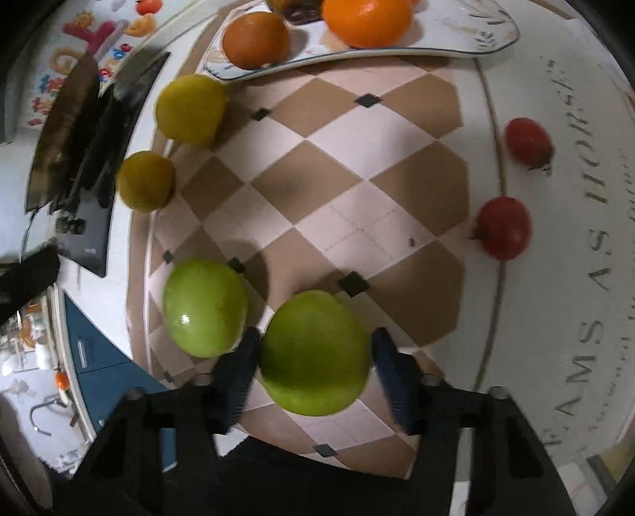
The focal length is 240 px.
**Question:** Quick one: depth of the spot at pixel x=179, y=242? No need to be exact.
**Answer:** 8in

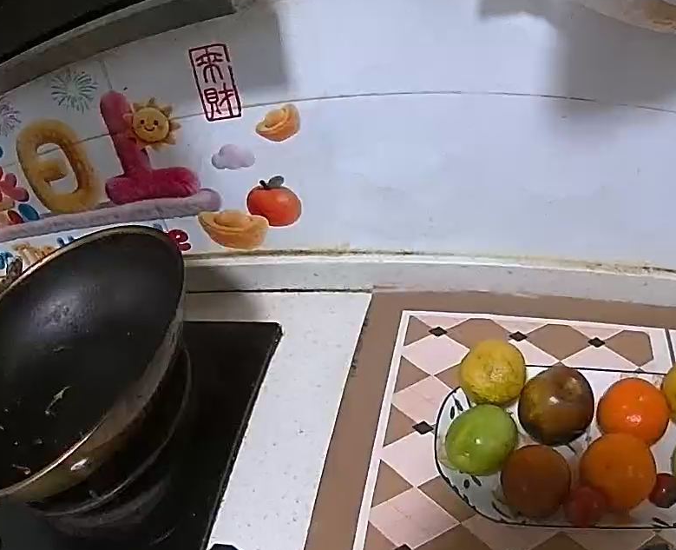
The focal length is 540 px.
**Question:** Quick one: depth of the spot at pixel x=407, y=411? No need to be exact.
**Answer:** 19in

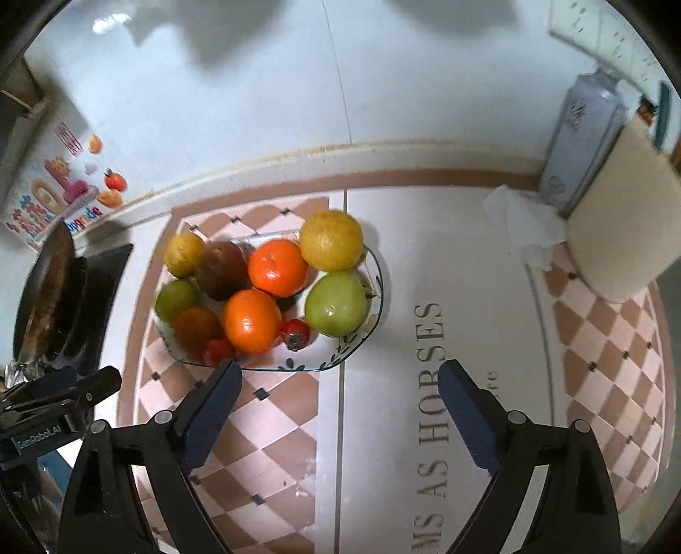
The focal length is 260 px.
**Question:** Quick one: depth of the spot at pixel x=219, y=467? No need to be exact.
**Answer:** 8in

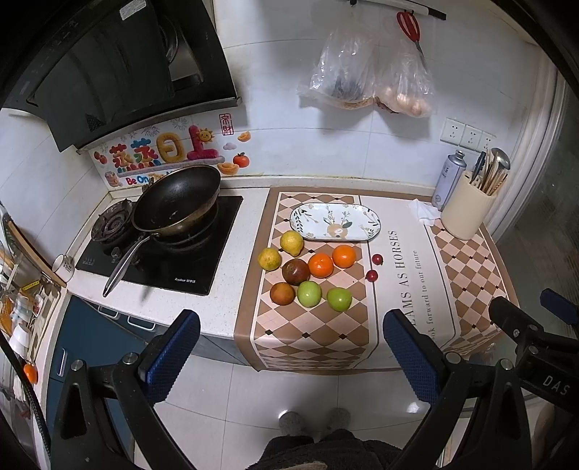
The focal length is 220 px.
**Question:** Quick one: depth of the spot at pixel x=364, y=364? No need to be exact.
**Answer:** 21in

